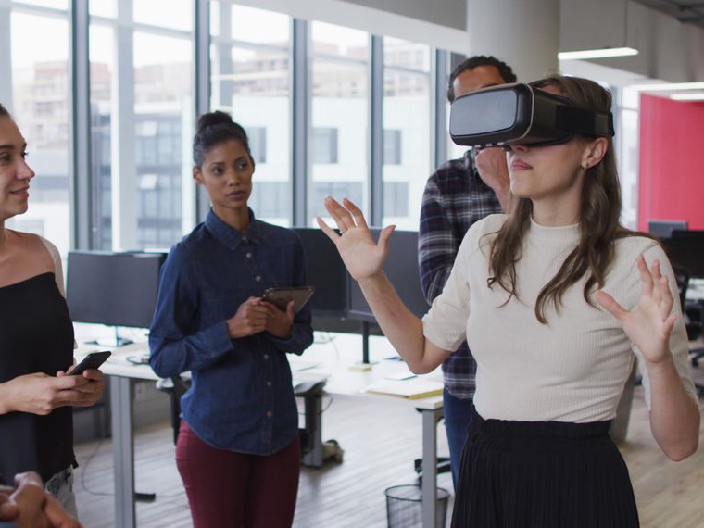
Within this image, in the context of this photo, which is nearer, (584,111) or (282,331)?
(584,111)

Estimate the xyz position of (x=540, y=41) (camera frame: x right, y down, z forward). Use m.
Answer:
(1.24, -1.47, 6.09)

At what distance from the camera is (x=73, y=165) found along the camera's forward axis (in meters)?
5.62

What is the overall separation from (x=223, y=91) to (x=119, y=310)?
8.70ft

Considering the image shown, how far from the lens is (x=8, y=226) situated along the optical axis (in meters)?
5.28

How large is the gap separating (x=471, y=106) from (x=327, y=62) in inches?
242

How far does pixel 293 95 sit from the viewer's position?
725 centimetres

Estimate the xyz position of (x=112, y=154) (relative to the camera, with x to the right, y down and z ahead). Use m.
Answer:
(-1.56, -0.71, 5.82)

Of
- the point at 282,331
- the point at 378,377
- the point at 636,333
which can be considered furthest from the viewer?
the point at 378,377

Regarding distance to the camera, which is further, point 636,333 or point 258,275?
point 258,275

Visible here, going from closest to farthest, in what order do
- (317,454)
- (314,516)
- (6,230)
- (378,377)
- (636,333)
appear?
(636,333), (6,230), (378,377), (314,516), (317,454)

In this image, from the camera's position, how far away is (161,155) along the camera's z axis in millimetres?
6151

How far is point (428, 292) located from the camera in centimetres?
258

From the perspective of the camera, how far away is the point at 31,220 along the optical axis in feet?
17.6

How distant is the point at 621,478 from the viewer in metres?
1.64

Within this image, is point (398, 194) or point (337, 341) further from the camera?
point (398, 194)

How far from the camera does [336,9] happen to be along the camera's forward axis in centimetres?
630

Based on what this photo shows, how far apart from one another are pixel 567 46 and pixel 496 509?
832cm

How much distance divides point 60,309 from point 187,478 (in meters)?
0.76

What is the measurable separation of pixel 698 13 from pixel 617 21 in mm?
2440

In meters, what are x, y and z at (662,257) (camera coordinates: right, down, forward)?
(0.55, -0.01, 1.65)

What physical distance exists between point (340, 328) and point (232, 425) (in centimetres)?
340

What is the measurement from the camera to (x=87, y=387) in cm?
186
